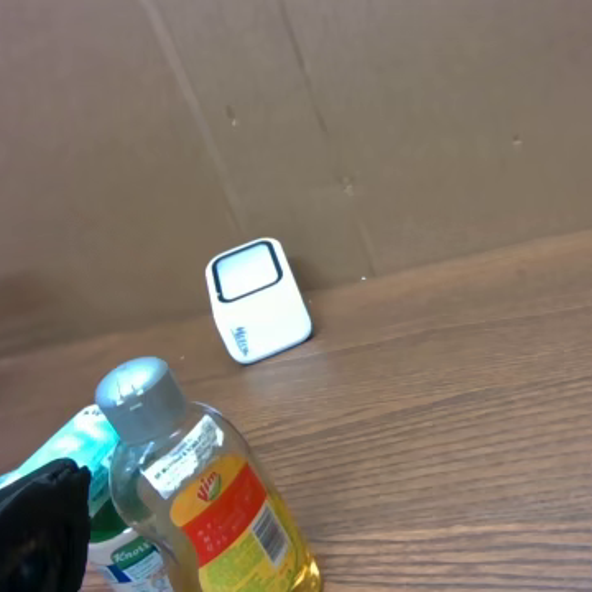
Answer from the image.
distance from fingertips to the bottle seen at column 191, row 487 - 15.9 centimetres
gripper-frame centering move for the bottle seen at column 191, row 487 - left by 7.8 centimetres, down by 9.7 centimetres
